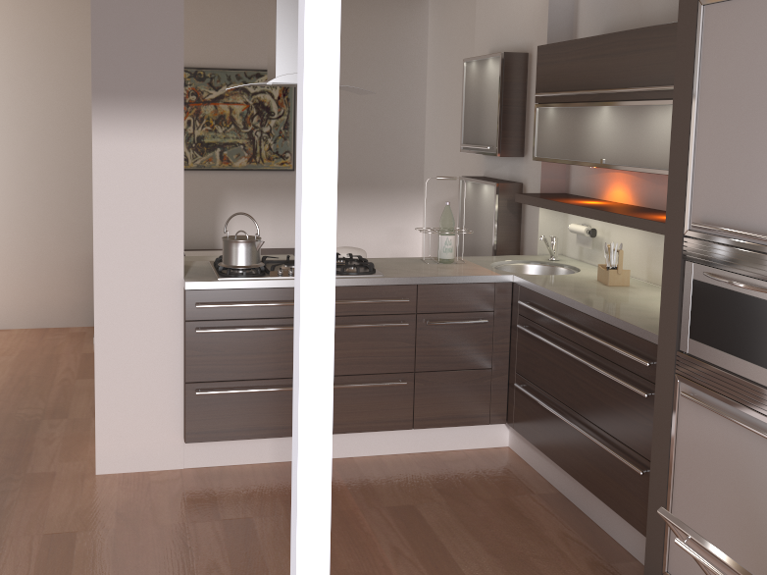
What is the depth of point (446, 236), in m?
4.53
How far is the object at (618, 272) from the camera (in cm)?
407.4
